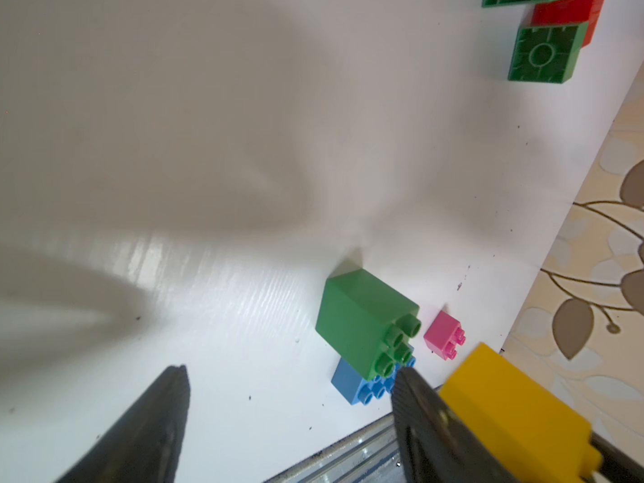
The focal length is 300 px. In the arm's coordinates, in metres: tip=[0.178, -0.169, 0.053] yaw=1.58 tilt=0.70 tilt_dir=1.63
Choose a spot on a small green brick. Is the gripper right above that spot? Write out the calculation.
Small green brick: at (550, 45)
Going straight down, the gripper lands at: (227, 309)
Gap right in the image ~ 0.225 m
Gap up in the image ~ 0.094 m
Image right, in the arm's axes = (cos(yaw), sin(yaw)) = (cos(1.58), sin(1.58)) = (-0.009, 1.000)
Image up, in the arm's axes = (-sin(yaw), cos(yaw)) = (-1.000, -0.009)
Move = gap right * image right + gap up * image up = 0.225 * (-0.009, 1.000) + 0.094 * (-1.000, -0.009) = (-0.096, 0.224) m
New position = tip + move = (0.178, -0.169) + (-0.096, 0.224) = (0.082, 0.055) m
Length of the move = sqrt((-0.096)**2 + 0.224**2) = 0.244 m
Lined up (within 0.02 m)? 0.244 >= 0.02, so no
